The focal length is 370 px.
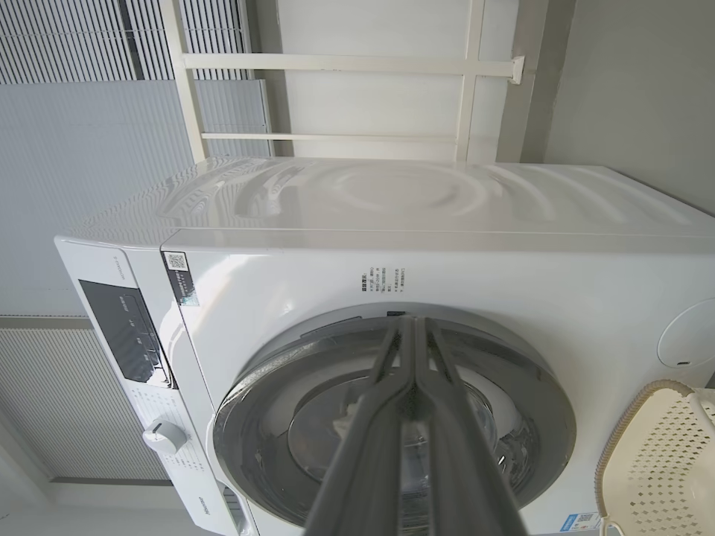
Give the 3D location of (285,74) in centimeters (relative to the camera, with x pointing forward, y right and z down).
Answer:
(102.3, -19.7, -53.7)

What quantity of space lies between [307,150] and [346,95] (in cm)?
19.7

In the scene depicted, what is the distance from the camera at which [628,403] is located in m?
0.424

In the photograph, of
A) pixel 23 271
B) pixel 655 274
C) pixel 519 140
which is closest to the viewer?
pixel 655 274

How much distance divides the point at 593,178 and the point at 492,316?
1.217 feet

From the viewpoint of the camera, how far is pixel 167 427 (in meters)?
0.526

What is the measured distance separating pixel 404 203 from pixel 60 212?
1.285m

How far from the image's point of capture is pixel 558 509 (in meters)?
0.554

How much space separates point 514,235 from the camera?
1.214 ft

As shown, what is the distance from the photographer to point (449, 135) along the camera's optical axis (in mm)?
1038

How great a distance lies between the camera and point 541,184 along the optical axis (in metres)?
0.525

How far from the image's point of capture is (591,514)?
1.823 ft

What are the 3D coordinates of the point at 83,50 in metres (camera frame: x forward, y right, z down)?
(1.018, -0.731, -0.584)

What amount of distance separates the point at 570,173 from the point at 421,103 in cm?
56.3

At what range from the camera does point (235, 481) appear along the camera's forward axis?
46.3cm

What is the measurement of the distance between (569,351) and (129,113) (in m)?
1.244

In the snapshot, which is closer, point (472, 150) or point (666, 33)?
point (666, 33)

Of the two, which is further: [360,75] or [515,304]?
[360,75]

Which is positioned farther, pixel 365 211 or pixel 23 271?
pixel 23 271

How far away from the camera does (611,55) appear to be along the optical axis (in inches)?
24.66

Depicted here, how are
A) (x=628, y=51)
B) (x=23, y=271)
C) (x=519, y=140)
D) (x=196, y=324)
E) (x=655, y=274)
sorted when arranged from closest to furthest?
(x=655, y=274) → (x=196, y=324) → (x=628, y=51) → (x=519, y=140) → (x=23, y=271)

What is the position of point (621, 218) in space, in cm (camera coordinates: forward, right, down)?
(40.0, 32.0, -6.0)

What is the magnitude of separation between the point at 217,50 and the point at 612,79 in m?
0.974
